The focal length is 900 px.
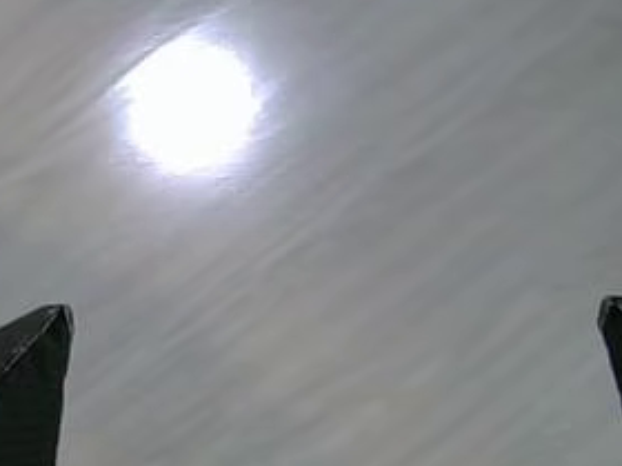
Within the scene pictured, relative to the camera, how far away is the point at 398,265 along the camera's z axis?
0.668 meters

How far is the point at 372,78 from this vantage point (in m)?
0.626

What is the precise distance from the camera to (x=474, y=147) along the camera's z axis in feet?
2.170

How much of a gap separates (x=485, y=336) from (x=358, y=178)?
16.6 centimetres

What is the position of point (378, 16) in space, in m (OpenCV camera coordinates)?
(0.046, -0.149, 0.615)

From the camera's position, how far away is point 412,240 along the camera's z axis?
2.186 ft

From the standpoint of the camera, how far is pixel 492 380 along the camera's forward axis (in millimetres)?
718

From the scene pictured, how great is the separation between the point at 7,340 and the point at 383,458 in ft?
2.100

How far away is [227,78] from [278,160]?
0.067m

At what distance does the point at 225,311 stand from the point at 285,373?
2.69 inches

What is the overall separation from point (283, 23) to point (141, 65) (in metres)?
0.099

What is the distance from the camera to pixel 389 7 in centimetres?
61.5

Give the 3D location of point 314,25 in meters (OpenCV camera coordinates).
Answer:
(0.002, -0.141, 0.605)

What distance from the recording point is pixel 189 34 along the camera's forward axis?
0.586 meters

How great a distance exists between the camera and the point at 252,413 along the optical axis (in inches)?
26.23

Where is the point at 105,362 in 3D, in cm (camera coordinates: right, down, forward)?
(-14.4, 9.1, 62.7)

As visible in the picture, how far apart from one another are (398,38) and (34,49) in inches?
9.66

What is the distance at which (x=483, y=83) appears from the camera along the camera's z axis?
65.0cm
